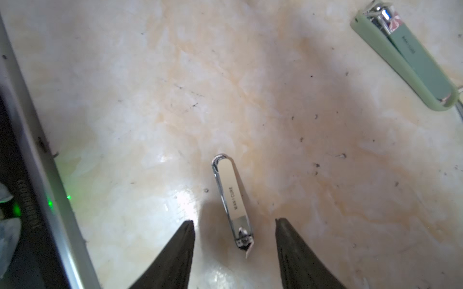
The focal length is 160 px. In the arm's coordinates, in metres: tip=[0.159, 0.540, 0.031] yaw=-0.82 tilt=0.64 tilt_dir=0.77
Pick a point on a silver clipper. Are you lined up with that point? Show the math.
Silver clipper: at (232, 200)
Going straight down, the gripper lands at: (232, 227)
Error right in the picture ≈ -0.001 m
Error up in the picture ≈ 0.016 m
Picture right, in the arm's axes = (cos(yaw), sin(yaw)) = (cos(-0.82), sin(-0.82)) = (0.682, -0.731)
Picture up, in the arm's axes = (-sin(yaw), cos(yaw)) = (0.731, 0.682)
Move = error right · picture right + error up · picture up = -0.001 · (0.682, -0.731) + 0.016 · (0.731, 0.682) = (0.011, 0.012) m
New position = tip + move = (0.159, 0.540) + (0.011, 0.012) = (0.170, 0.552) m
Length of the move = √(0.011² + 0.012²) = 0.016 m
Lined up (within 0.02 m)? 0.016 < 0.02, so yes
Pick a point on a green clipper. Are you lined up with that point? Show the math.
Green clipper: at (405, 62)
Going straight down, the gripper lands at: (232, 227)
Error right in the picture ≈ 0.120 m
Error up in the picture ≈ 0.105 m
Picture right, in the arm's axes = (cos(yaw), sin(yaw)) = (cos(-0.82), sin(-0.82)) = (0.682, -0.731)
Picture up, in the arm's axes = (-sin(yaw), cos(yaw)) = (0.731, 0.682)
Move = error right · picture right + error up · picture up = 0.120 · (0.682, -0.731) + 0.105 · (0.731, 0.682) = (0.159, -0.016) m
New position = tip + move = (0.159, 0.540) + (0.159, -0.016) = (0.318, 0.524) m
Length of the move = √(0.159² + (-0.016)²) = 0.160 m
Lined up (within 0.02 m)? 0.160 ≥ 0.02, so no
